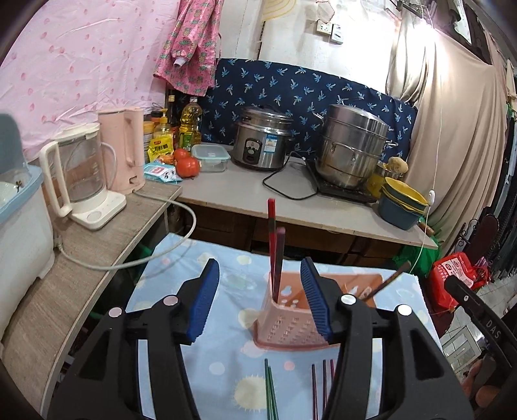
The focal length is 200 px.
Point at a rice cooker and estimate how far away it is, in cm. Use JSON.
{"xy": [262, 142], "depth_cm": 77.4}
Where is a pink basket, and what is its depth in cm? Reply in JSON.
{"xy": [288, 333], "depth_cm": 24.8}
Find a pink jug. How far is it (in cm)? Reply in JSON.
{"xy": [124, 152], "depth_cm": 41.9}
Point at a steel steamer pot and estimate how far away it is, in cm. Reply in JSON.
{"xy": [351, 152], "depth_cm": 66.8}
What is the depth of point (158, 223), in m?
0.595
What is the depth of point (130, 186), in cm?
48.1
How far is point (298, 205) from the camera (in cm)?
66.3
